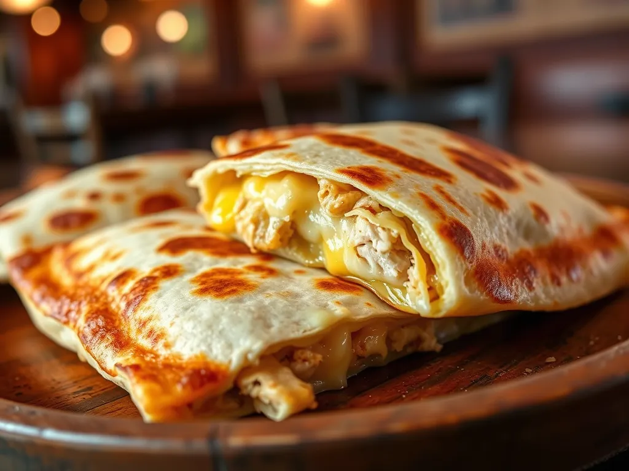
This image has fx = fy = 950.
[request] will need to grip the chicken piece seen at (276, 389), how wide is it
[centimetres]
[reply] 1.4 cm
[request] Let me know the depth of the quesadilla half seen at (212, 319). [centimetres]
[reply] 26.3 cm
[request] Estimate the actual length of the quesadilla half seen at (212, 319). [centimetres]
[reply] 14.2 cm
